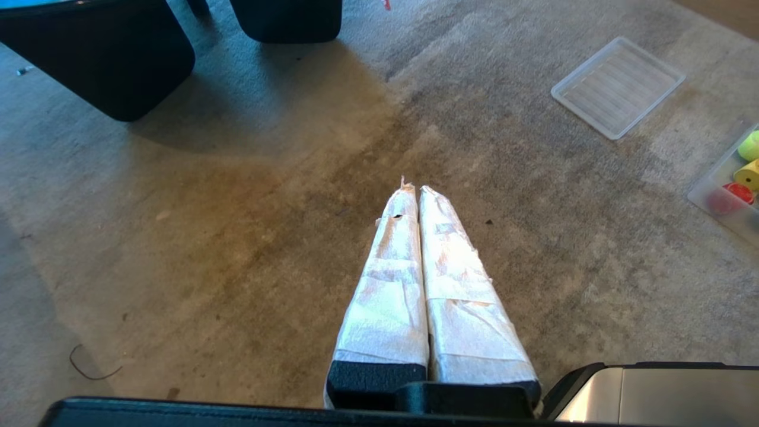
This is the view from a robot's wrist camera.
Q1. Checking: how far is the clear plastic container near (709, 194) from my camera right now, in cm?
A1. Approx. 72.5 cm.

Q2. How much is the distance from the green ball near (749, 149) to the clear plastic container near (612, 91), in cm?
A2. Approx. 27.5 cm.

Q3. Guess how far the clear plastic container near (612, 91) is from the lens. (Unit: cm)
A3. Approx. 86.4 cm.

